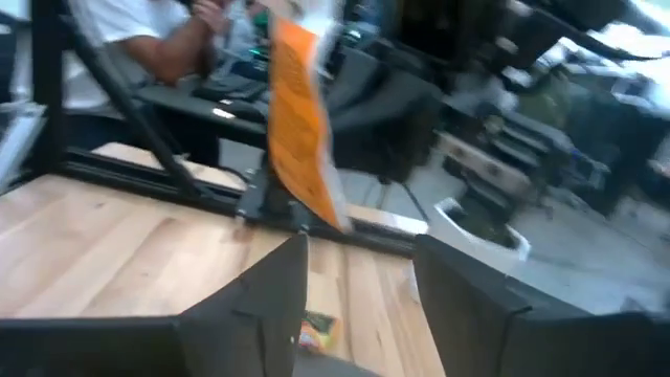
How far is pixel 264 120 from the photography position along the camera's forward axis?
89.5 cm

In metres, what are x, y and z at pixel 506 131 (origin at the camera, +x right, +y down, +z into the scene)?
(0.091, -0.031, 0.176)

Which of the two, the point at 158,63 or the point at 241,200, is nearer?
the point at 241,200

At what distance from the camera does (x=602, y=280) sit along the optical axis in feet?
10.04

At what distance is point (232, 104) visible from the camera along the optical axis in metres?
0.91

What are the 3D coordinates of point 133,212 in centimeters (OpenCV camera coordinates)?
(-29.7, 3.2, 50.3)

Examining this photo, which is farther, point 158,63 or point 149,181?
point 158,63

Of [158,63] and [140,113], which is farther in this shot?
[158,63]

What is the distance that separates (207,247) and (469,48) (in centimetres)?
41.8

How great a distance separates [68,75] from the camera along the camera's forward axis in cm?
48.5

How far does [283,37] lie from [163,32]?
1046 mm

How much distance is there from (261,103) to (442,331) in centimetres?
95.1

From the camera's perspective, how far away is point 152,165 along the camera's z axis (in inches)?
24.53

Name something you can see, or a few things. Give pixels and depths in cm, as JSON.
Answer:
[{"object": "held sachet", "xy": [298, 125], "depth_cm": 13.8}]

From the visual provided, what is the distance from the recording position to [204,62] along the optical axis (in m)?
1.05

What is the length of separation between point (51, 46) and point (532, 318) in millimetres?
611

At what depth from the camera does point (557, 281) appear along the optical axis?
2.78m

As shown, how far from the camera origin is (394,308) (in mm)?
482
